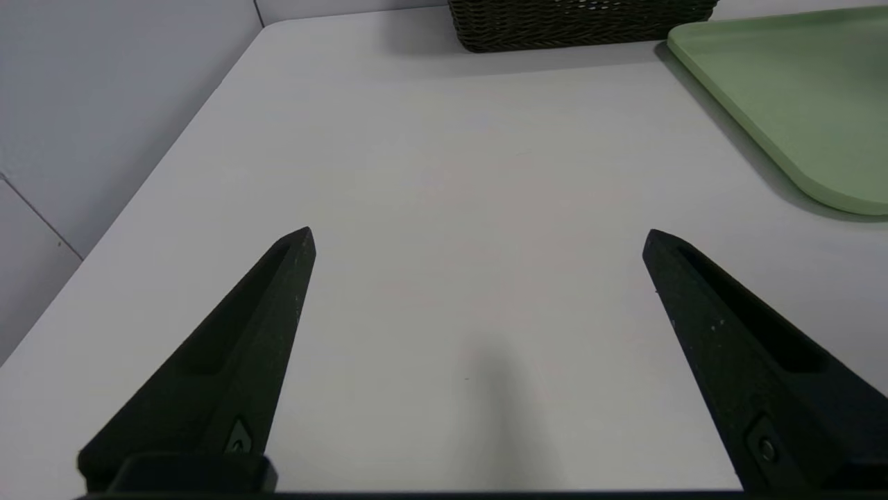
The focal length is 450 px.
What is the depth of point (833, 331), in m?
0.20
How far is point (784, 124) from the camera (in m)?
0.30
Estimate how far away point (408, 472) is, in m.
0.17
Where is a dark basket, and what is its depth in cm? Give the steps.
Location: (583, 24)
Endpoints: (454, 26), (674, 26)
Size in pixels = 674 - 454 = 220 px
Real size ≈ 20.9 cm
Depth = focal length × real size / size in pixels = 450 × 20.9 / 220 = 42.8 cm
